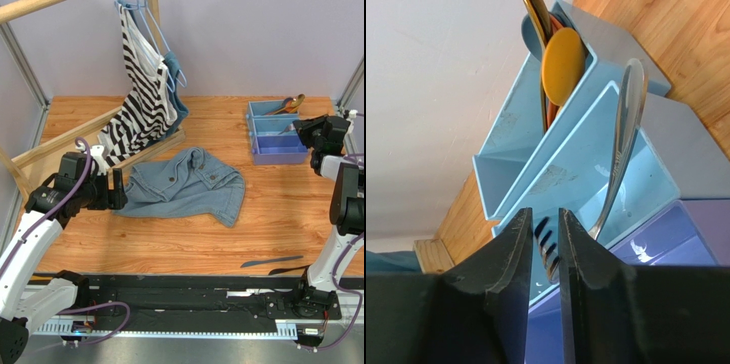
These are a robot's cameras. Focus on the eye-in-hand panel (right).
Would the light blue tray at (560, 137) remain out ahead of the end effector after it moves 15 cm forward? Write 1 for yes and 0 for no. 0
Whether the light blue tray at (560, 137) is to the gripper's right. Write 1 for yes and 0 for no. 1
